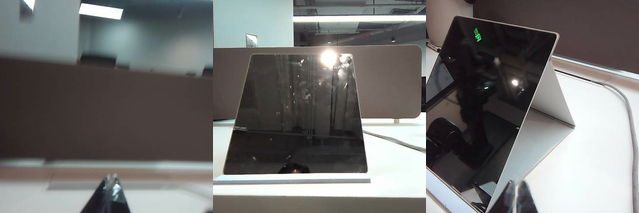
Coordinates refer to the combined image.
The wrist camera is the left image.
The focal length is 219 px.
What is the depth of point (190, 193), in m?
0.62
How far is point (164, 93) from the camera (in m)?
0.70
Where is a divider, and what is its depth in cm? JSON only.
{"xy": [119, 110], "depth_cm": 70.3}
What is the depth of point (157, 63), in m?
3.01
